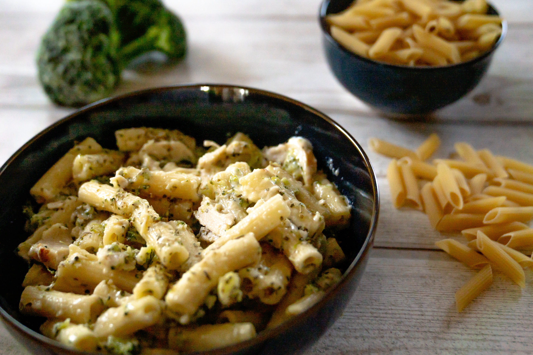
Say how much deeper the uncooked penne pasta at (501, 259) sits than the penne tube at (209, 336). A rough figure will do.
My estimate is 90 millimetres.
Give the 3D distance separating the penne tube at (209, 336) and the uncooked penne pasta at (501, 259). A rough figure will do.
Looks like 208 millimetres.
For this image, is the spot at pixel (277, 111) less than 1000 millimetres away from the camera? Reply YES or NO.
YES.
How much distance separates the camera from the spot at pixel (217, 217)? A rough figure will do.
431 millimetres, roughly.
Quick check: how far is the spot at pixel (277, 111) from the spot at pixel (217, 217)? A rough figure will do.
I get 106 millimetres.
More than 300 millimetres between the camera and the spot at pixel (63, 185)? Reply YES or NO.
YES.
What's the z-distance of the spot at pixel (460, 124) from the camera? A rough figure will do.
Maybe 620 millimetres.
